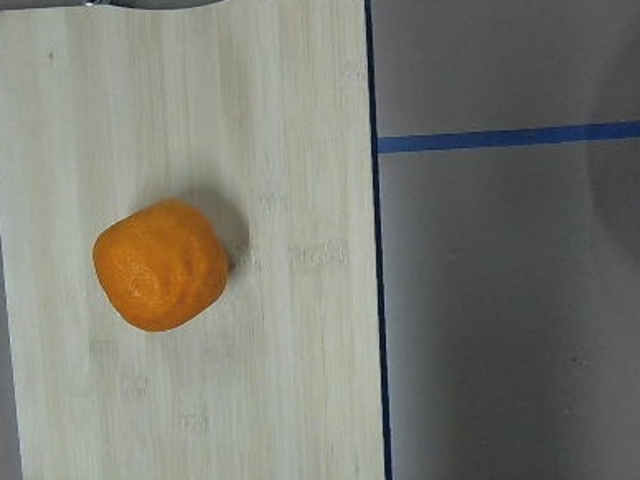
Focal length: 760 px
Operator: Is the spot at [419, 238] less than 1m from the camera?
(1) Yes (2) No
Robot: (1)
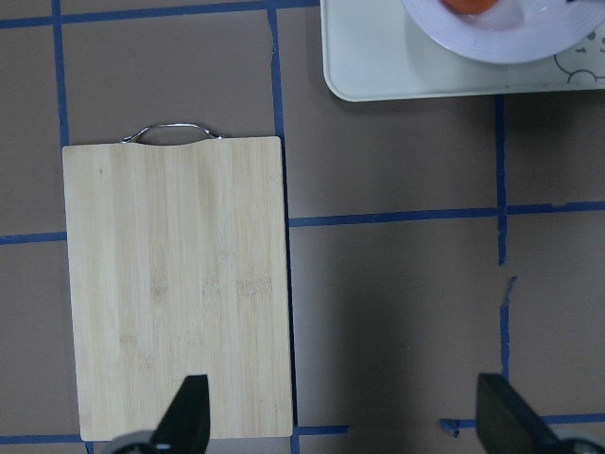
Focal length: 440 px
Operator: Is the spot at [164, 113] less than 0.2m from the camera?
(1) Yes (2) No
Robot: (2)
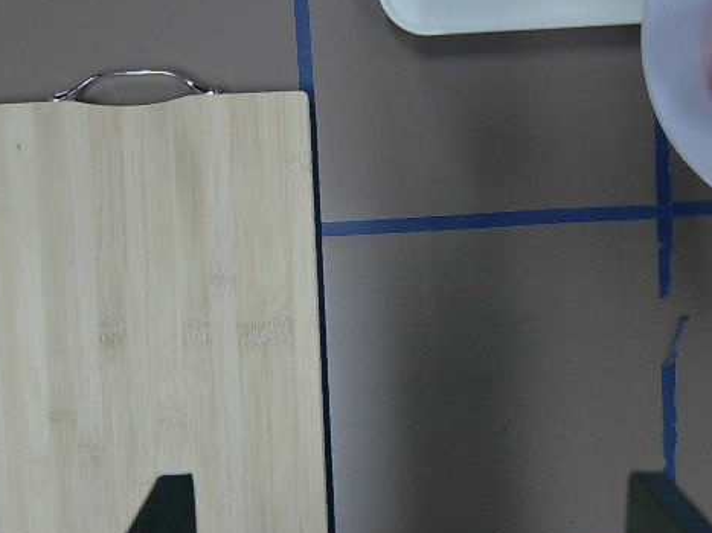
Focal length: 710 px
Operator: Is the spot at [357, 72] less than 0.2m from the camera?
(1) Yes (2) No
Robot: (2)
